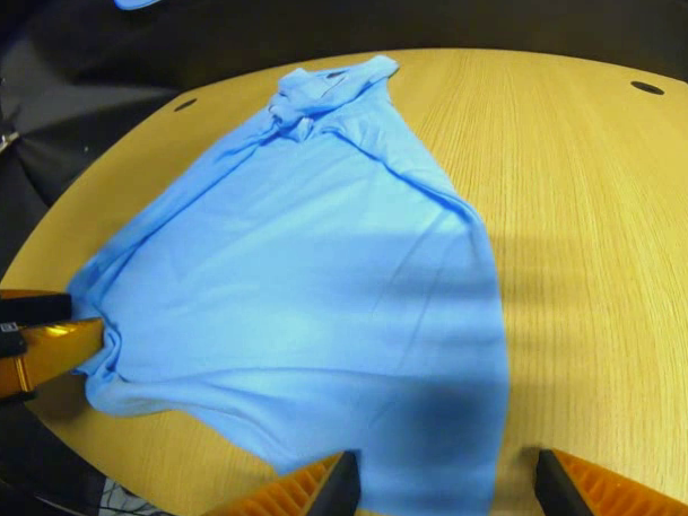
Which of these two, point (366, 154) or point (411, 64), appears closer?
point (366, 154)

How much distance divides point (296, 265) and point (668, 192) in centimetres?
26.5

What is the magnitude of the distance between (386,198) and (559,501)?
0.210 metres

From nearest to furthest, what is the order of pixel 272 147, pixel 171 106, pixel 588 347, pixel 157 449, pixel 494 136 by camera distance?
pixel 588 347
pixel 157 449
pixel 494 136
pixel 272 147
pixel 171 106

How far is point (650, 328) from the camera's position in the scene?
0.404 ft

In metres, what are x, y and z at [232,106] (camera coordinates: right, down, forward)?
(-0.194, -0.274, 0.521)

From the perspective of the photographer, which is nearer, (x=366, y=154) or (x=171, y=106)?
(x=366, y=154)

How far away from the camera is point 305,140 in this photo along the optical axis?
1.057 feet

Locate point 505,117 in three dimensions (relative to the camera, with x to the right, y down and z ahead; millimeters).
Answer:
(139, -154, 293)

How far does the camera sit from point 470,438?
11.8 cm

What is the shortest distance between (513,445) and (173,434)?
167 millimetres

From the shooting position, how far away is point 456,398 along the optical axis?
0.132 meters

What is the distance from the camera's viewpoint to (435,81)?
1.308 feet

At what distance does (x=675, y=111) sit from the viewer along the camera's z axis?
27.6 cm

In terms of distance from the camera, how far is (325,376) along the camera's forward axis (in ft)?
0.510

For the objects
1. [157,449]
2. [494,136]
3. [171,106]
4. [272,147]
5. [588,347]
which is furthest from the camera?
[171,106]

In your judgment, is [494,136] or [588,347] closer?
[588,347]

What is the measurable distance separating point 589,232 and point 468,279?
84 millimetres

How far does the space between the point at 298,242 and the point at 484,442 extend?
0.535ft

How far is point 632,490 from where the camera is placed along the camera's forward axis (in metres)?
0.063

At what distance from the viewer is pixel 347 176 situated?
263 mm

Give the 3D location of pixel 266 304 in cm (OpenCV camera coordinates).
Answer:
(-4.4, 2.7, 19.6)

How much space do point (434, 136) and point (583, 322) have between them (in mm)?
215
